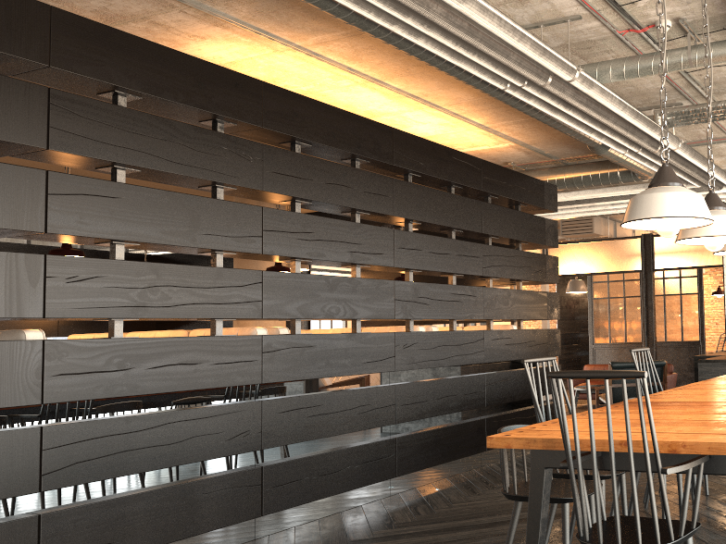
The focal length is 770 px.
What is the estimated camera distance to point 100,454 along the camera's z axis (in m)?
4.26

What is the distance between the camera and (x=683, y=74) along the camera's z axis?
543 cm

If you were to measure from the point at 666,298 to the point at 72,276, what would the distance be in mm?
10680

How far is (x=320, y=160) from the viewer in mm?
5484

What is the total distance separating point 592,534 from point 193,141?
10.5ft

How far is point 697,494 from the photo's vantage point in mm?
2412

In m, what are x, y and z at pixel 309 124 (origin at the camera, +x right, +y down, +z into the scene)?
(-0.32, -0.96, 5.43)

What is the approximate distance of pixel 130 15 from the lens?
17.2 ft

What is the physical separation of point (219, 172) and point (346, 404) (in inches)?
68.3

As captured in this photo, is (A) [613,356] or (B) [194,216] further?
(A) [613,356]

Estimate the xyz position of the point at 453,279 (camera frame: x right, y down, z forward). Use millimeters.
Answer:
(753, 68, 6770)

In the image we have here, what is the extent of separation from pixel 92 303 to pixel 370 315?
1.96m

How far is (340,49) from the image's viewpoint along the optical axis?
18.1ft

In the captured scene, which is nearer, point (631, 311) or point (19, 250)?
point (19, 250)

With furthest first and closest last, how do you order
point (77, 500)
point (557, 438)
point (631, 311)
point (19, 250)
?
point (631, 311) > point (19, 250) > point (77, 500) > point (557, 438)

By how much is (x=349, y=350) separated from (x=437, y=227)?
1.52m

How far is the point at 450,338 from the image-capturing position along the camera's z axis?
6474 millimetres

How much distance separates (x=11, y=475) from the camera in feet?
13.1

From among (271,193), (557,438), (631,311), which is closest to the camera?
(557,438)

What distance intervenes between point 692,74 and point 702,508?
126 inches

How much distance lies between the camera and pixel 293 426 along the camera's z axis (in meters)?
5.16

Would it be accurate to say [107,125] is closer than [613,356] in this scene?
Yes

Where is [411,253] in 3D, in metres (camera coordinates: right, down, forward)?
(0.37, -0.15, 6.15)
